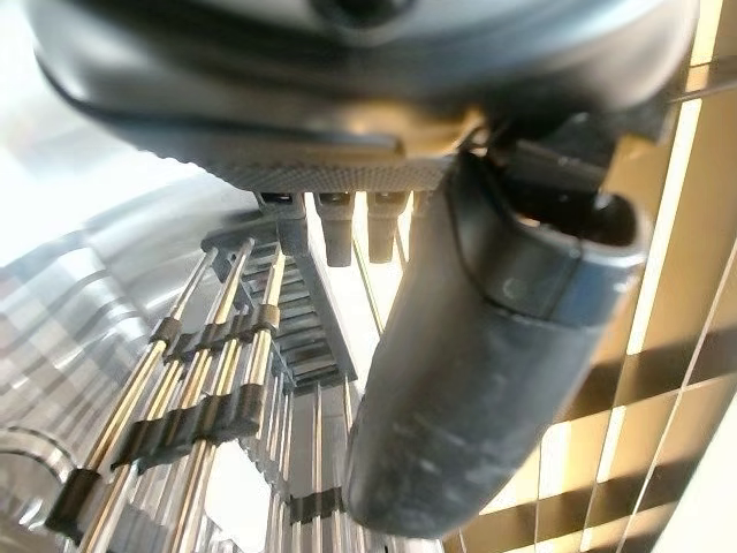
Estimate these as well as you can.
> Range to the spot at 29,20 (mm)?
Seen from the camera, the spot at 29,20 lies at a depth of 46 mm.
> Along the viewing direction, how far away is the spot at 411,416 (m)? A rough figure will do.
From the lens, the spot at 411,416 is about 0.06 m away.
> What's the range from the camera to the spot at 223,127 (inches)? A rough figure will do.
The depth of the spot at 223,127 is 2 in.
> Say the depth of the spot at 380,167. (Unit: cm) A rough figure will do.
The estimated depth of the spot at 380,167 from the camera is 6 cm.
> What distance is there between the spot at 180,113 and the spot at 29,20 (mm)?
The spot at 29,20 lies at a distance from the spot at 180,113 of about 23 mm.
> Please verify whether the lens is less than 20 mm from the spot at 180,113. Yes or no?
no
